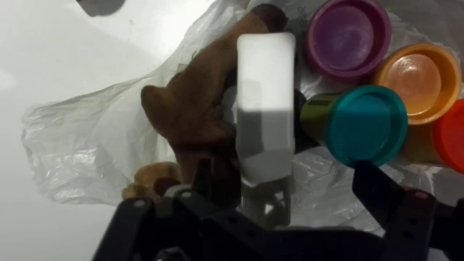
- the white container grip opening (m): 0.03
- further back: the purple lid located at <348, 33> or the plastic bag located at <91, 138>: plastic bag
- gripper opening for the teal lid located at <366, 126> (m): 0.04
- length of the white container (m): 0.08
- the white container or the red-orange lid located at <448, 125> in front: white container
